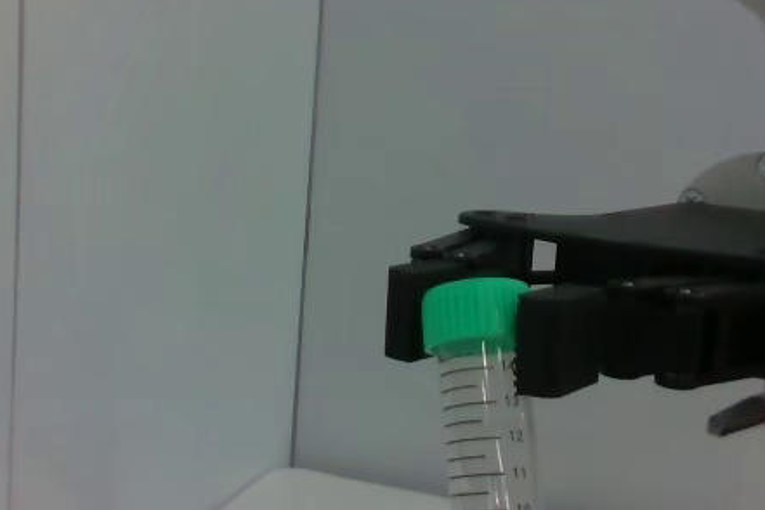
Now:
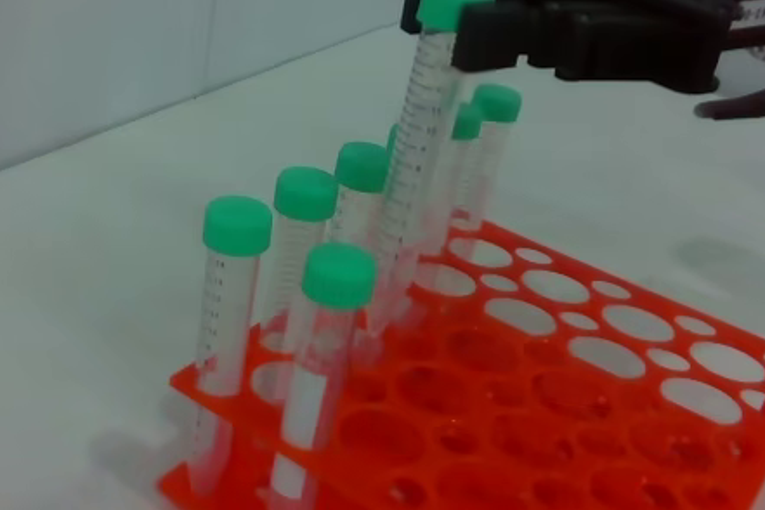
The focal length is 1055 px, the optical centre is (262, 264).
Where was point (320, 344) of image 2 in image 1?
out of view
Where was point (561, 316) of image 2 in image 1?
out of view
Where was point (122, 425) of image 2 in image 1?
out of view
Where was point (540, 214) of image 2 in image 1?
out of view
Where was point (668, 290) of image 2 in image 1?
out of view
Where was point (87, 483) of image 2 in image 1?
out of view
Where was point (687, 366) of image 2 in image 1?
out of view
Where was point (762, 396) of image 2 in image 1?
out of view
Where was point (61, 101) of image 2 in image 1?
out of view
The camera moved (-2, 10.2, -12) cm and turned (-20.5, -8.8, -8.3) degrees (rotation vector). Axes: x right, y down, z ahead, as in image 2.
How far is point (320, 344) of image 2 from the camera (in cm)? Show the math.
In image 1: out of view, so can't triangulate
Depth ≈ 30.6 cm
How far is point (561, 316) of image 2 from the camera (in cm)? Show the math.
In image 1: out of view, so can't triangulate
Depth ≈ 44.8 cm
